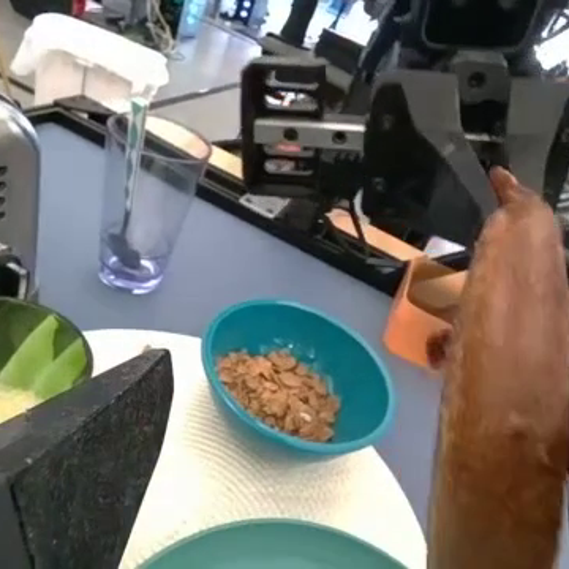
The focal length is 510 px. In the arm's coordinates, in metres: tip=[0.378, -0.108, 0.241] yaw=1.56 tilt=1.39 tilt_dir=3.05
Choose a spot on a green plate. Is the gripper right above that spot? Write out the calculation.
Green plate: at (256, 544)
Going straight down, the gripper lands: below the picture
Offset right in the picture ≈ 0.051 m
Offset up in the picture ≈ 0.102 m
Picture right, in the arm's axes = (cos(yaw), sin(yaw)) = (cos(1.56), sin(1.56)) = (0.011, 1.000)
Picture up, in the arm's axes = (-sin(yaw), cos(yaw)) = (-1.000, 0.011)
Move = offset right · picture right + offset up · picture up = 0.051 · (0.011, 1.000) + 0.102 · (-1.000, 0.011) = (-0.101, 0.052) m
Goal = tip + move = (0.378, -0.108) + (-0.101, 0.052) = (0.277, -0.056) m
Length of the move = √((-0.101)² + 0.052²) = 0.114 m
Lined up (within 0.02 m)? 0.114 ≥ 0.02, so no
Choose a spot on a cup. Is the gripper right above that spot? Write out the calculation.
Cup: at (154, 173)
Going straight down, the gripper lands: below the picture
Offset right in the picture ≈ -0.098 m
Offset up in the picture ≈ 0.321 m
Picture right, in the arm's axes = (cos(yaw), sin(yaw)) = (cos(1.56), sin(1.56)) = (0.011, 1.000)
Picture up, in the arm's axes = (-sin(yaw), cos(yaw)) = (-1.000, 0.011)
Move = offset right · picture right + offset up · picture up = -0.098 · (0.011, 1.000) + 0.321 · (-1.000, 0.011) = (-0.322, -0.094) m
Goal = tip + move = (0.378, -0.108) + (-0.322, -0.094) = (0.056, -0.202) m
Length of the move = √((-0.322)² + (-0.094)²) = 0.335 m
Lined up (within 0.02 m)? 0.335 ≥ 0.02, so no
